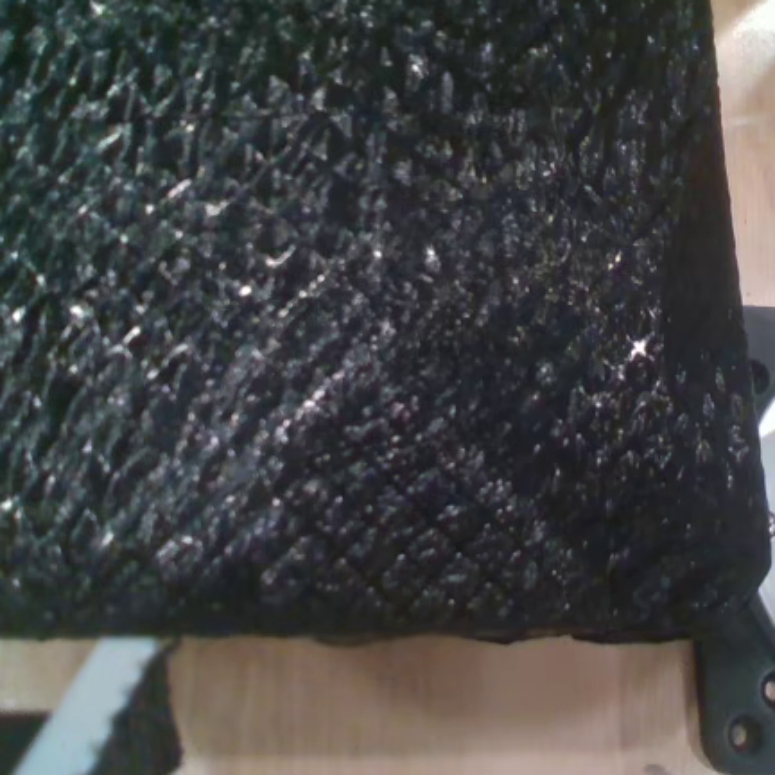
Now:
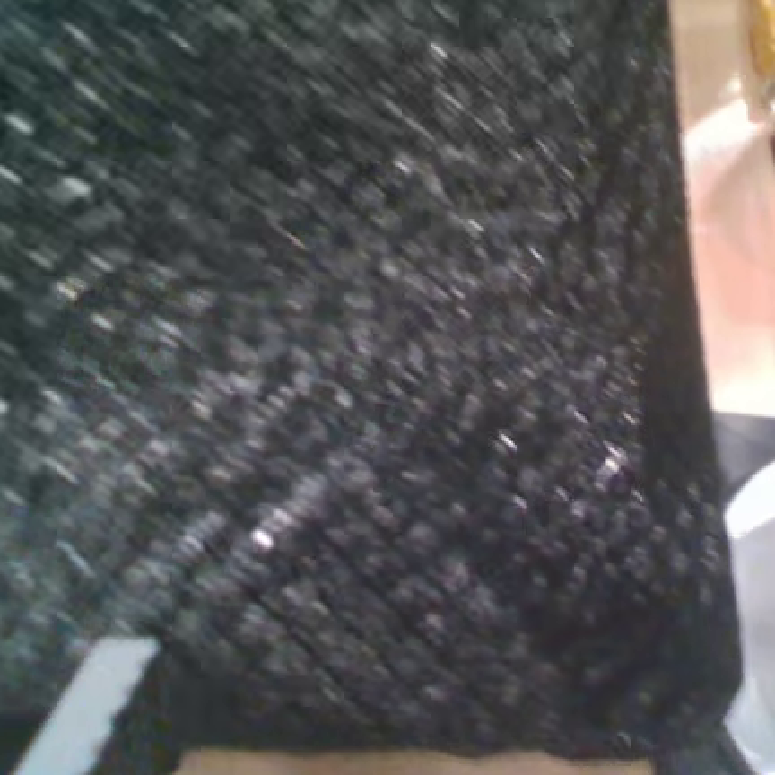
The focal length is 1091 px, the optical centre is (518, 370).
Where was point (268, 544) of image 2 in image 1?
[284, 442]
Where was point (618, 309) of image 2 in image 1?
[639, 201]
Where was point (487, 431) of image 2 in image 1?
[504, 328]
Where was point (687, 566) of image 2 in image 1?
[713, 454]
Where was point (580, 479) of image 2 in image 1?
[600, 372]
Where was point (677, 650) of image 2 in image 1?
[700, 538]
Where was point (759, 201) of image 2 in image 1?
out of view
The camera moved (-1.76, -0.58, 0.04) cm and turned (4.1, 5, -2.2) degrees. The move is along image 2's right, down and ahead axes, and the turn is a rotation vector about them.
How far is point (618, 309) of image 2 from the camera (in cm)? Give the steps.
Same point in image 1: (639, 201)
Lens distortion: small
Without the rotation = (639, 201) rotated by (-4.1, -5, 2.2) degrees = (547, 284)
Disparity in x = 547 − 618 = -71 px
Pixels from centre = 547 − 518 = 29 px
Depth = (focal length × move right − pixels from centre × move ahead) ÷ disparity = (1091 × (-1.76) − 29 × 0.04) ÷ (-71) = (-1920.16 − 1.16) ÷ (-71) = -1921.32 ÷ (-71) = 27.1 cm
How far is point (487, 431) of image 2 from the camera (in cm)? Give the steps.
Same point in image 1: (504, 328)
Lens distortion: small
Without the rotation = (504, 328) rotated by (-4.1, -5, 2.2) degrees = (409, 404)
Disparity in x = 409 − 487 = -78 px
Pixels from centre = 409 − 518 = -109 px
Depth = (focal length × move right − pixels from centre × move ahead) ÷ disparity = (1091 × (-1.76) − (-109) × 0.04) ÷ (-78) = (-1920.16 − (-4.36)) ÷ (-78) = -1915.8 ÷ (-78) = 24.6 cm
